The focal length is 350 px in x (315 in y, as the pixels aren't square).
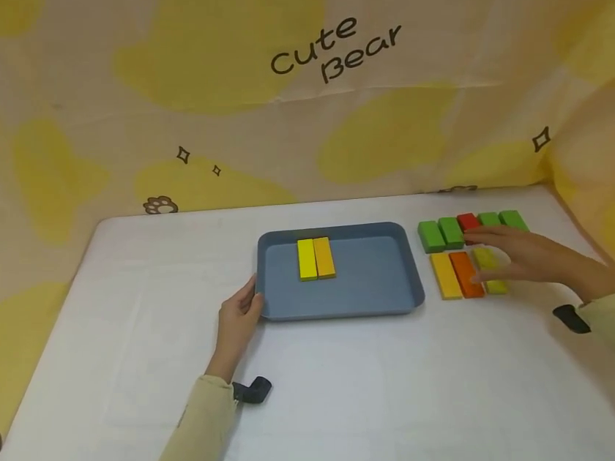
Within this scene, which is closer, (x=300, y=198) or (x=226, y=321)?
(x=226, y=321)

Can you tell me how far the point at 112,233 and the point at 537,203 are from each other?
0.867 metres

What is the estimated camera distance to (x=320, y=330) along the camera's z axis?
1.901 ft

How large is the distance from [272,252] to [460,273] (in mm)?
332

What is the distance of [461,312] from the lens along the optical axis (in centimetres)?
58.4

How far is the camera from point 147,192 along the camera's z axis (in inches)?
27.73

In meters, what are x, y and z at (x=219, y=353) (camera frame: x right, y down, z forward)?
(-0.130, 0.201, 0.507)

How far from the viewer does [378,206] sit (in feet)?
2.376

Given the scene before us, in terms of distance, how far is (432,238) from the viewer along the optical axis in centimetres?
64.2

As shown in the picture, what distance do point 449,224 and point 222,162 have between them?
442 millimetres

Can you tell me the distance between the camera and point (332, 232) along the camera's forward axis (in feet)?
2.236

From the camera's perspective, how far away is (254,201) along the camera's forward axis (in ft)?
2.455

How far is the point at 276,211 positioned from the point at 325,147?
0.197 metres

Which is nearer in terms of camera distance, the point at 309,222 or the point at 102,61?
the point at 102,61

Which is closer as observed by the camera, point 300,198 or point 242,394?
point 242,394

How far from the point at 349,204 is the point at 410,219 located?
13.3 cm

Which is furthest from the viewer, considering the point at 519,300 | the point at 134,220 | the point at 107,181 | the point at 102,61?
the point at 134,220

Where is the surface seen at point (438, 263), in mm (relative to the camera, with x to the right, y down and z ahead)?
(229, 64, 628)

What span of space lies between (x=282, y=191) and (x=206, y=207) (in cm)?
17.9

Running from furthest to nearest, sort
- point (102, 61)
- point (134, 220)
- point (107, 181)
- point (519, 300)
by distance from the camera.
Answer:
point (134, 220) > point (107, 181) > point (519, 300) > point (102, 61)

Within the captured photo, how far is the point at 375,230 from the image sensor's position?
0.674 metres

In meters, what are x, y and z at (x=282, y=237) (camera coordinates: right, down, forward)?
(-0.050, 0.015, 0.678)

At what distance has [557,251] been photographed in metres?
0.480
